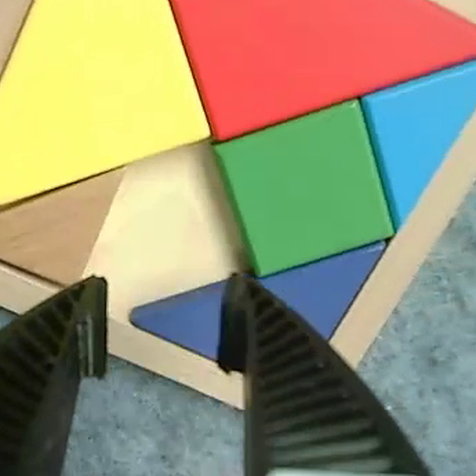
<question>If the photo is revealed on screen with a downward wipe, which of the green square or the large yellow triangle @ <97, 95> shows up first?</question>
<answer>The large yellow triangle</answer>
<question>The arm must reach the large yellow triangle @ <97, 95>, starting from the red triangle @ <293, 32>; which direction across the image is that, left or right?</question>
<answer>Left</answer>
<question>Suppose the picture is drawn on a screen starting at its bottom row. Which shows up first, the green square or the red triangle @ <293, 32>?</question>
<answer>The green square</answer>
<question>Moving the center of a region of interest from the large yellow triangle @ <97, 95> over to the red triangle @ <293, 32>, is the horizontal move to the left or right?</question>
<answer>Right</answer>
